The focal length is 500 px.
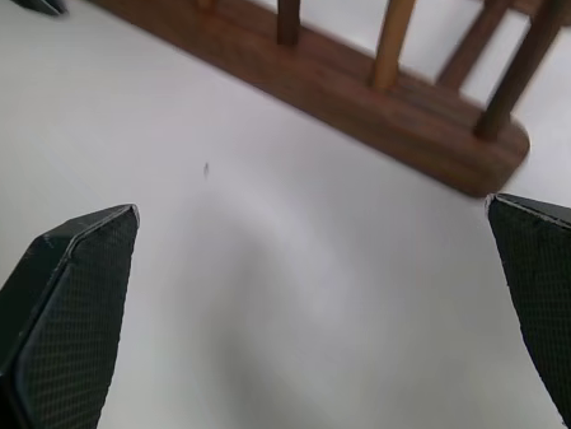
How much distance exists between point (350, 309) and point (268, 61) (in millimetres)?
92

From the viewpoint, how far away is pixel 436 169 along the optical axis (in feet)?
0.555

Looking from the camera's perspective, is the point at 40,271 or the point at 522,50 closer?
the point at 40,271

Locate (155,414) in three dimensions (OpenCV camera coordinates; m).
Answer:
(-0.034, 0.052, 0.133)

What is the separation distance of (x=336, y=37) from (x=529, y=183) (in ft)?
0.279

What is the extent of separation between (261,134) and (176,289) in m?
0.064

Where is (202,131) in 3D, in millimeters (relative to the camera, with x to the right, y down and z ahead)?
(-30, -30, 178)

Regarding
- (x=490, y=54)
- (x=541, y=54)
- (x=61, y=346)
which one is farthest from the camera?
(x=490, y=54)

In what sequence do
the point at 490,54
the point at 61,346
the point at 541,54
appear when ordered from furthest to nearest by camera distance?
the point at 490,54 > the point at 541,54 > the point at 61,346

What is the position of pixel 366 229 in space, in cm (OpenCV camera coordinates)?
(2.6, 0.5, 16.1)

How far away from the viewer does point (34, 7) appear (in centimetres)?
20.3

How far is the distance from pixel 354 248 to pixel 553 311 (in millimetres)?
79

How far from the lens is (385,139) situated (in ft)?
0.565

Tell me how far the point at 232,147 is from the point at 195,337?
0.067m

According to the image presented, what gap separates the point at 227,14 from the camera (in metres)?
0.189

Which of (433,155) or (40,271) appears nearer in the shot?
(40,271)

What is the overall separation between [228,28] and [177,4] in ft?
0.081

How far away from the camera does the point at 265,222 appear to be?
0.161 metres

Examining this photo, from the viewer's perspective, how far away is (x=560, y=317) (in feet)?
0.263

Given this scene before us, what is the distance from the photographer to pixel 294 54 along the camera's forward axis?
0.589ft

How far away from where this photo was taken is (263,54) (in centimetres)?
17.9

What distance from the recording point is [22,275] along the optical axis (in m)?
0.067
